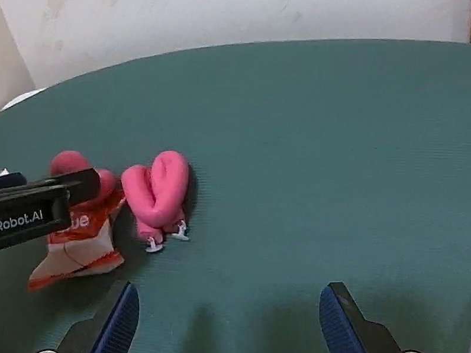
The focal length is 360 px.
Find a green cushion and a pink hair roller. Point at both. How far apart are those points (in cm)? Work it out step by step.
Green cushion: at (397, 171), depth ≈ 20.8 cm
Pink hair roller: at (154, 190), depth ≈ 22.6 cm
Gap across the image ≈ 15.2 cm
Depth gap = 22.6 - 20.8 = 1.8 cm
Straight-line distance = √(gap across the image² + depth gap²) = √(15.2² + 1.8²) = 15.3 cm
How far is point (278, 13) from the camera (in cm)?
50.8
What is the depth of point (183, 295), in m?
0.198
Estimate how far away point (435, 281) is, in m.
0.166
